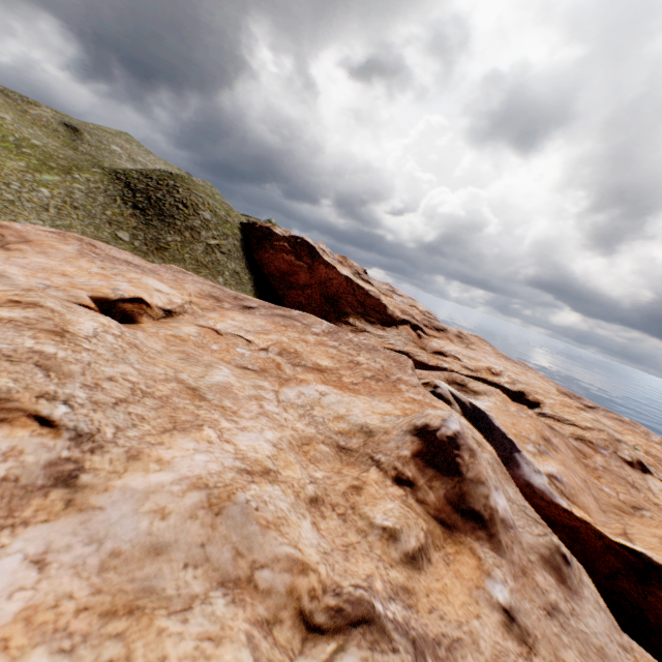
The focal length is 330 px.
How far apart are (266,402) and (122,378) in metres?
6.29

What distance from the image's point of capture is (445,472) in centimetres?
1345

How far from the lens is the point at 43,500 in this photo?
284 inches

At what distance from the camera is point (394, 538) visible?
10609 mm

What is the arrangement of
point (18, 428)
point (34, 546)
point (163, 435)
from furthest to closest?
point (163, 435), point (18, 428), point (34, 546)

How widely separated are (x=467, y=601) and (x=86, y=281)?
23.6 m

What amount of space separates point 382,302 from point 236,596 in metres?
39.0

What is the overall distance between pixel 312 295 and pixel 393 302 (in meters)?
21.6

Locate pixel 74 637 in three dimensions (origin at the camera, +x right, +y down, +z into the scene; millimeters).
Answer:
(-4151, 4973, 5367)

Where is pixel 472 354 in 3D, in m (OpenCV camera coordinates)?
(19.17, 3.16, 44.94)

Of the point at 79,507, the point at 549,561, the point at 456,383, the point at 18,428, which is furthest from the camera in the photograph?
the point at 456,383

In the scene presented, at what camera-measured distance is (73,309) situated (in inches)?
525

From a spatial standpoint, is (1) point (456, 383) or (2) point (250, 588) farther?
(1) point (456, 383)

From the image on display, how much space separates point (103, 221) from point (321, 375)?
27743 millimetres

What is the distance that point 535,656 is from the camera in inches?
365

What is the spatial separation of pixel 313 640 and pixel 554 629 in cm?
873

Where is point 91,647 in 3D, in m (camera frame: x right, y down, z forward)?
(-3.84, 5.07, 5.31)

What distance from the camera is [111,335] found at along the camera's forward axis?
13.1 metres

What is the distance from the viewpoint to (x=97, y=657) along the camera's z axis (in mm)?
5211

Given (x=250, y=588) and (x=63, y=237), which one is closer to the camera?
(x=250, y=588)

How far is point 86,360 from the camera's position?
36.3 ft

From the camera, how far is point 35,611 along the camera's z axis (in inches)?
217

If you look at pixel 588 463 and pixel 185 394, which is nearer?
pixel 185 394
